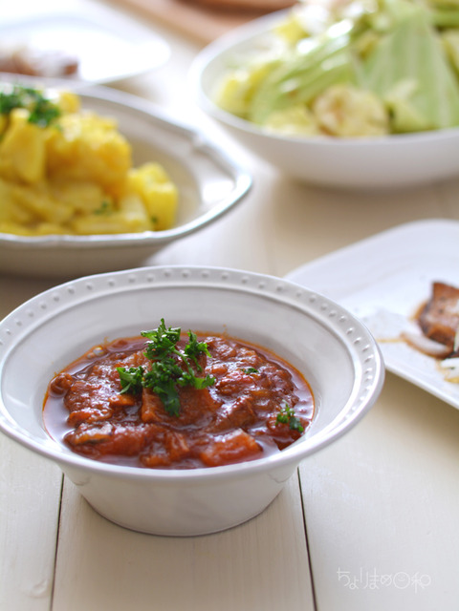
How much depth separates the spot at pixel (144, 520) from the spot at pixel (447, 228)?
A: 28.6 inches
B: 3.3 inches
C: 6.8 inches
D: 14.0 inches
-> C
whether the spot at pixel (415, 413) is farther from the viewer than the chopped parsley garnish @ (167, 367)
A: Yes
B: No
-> A
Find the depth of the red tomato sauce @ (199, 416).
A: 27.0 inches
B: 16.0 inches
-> B
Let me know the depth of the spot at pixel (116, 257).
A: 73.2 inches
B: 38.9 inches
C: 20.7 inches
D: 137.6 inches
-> C
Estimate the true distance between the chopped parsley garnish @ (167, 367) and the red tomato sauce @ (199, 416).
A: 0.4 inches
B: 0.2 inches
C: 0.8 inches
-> C
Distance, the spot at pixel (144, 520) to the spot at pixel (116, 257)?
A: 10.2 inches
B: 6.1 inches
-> B
